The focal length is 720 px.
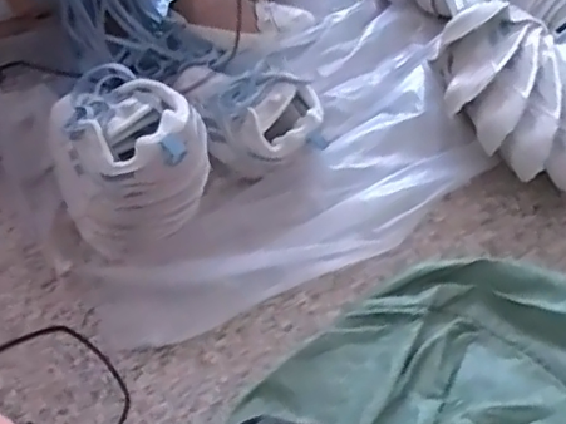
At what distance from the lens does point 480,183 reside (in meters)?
1.024

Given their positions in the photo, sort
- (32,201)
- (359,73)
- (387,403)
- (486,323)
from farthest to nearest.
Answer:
(359,73)
(32,201)
(486,323)
(387,403)

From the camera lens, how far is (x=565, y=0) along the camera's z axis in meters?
1.057

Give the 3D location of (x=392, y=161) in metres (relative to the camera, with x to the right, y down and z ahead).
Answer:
(0.152, -0.071, 1.006)

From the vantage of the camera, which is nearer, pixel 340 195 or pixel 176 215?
pixel 176 215

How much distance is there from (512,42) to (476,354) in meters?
0.410

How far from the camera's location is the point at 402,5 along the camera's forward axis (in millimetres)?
1241

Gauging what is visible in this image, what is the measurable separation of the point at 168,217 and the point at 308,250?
0.602 feet

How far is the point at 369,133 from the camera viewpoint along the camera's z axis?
1.008 m

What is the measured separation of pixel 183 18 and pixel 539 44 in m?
0.508

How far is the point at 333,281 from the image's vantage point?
925 mm

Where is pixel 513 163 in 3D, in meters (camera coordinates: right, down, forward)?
(0.292, -0.061, 0.914)

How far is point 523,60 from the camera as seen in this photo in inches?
37.42

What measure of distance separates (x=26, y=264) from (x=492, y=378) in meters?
0.596

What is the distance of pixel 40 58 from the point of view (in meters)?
1.043

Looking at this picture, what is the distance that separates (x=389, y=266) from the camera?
3.123 ft

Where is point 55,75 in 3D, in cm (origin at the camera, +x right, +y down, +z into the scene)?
(-33.8, -20.2, 106.3)

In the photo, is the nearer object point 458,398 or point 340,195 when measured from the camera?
point 458,398

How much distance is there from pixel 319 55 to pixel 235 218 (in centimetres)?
30.9

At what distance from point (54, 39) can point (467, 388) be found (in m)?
0.728

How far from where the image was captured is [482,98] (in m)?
0.946

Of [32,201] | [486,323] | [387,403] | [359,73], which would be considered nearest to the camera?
[387,403]

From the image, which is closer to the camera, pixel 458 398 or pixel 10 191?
pixel 458 398
